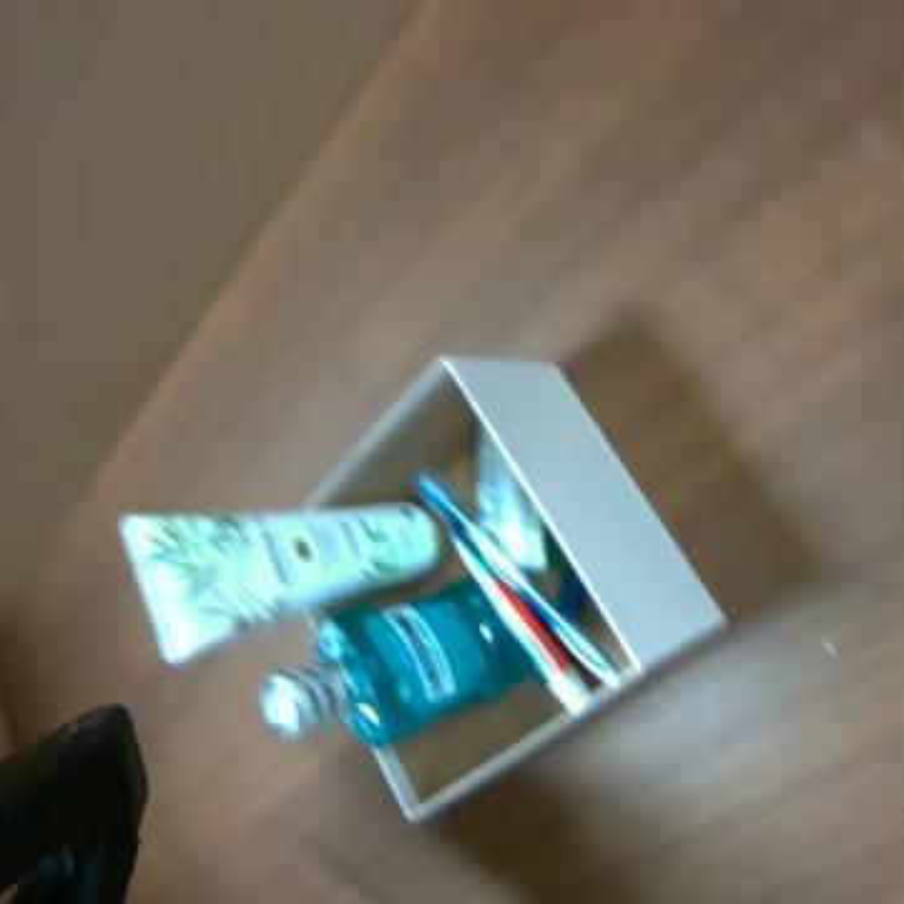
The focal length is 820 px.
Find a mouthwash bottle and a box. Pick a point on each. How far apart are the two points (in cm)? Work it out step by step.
Mouthwash bottle: at (423, 656), depth ≈ 45.3 cm
Box: at (513, 400), depth ≈ 43.6 cm
Gap across the image ≈ 15.0 cm
Depth gap = 45.3 − 43.6 = 1.7 cm
Straight-line distance = √(gap across the image² + depth gap²) = √(15.0² + 1.7²) = 15.1 cm
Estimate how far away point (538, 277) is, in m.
0.508
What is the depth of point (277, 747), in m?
0.674
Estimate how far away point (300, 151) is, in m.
0.604
